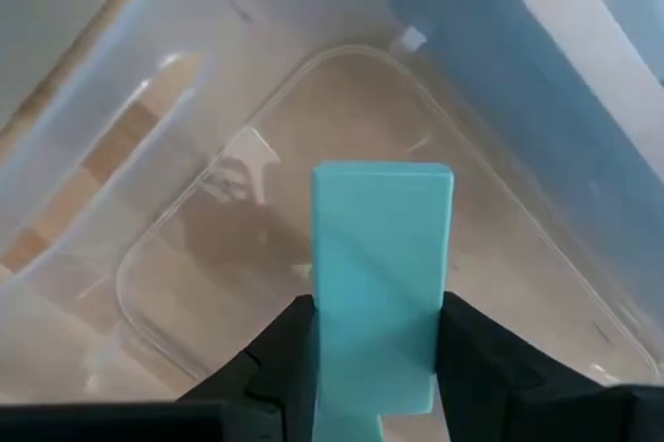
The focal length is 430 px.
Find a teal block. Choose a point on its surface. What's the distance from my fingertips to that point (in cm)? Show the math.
Where the fingertips would meet: at (373, 312), depth ~ 10.9 cm
Teal block: at (382, 200), depth ~ 8.9 cm
Forward = object depth - fingertip depth = 8.9 - 10.9 = -2.0 cm
Right of the fingertips ~ 0.0 cm
Down from the fingertips ~ -2.7 cm
Distance = sqrt(forward**2 + right**2 + down**2) = sqrt((-2.0)**2 + 0.0**2 + (-2.7)**2) = 3.4 cm
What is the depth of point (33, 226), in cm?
14.0
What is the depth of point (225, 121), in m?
0.131
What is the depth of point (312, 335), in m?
0.087
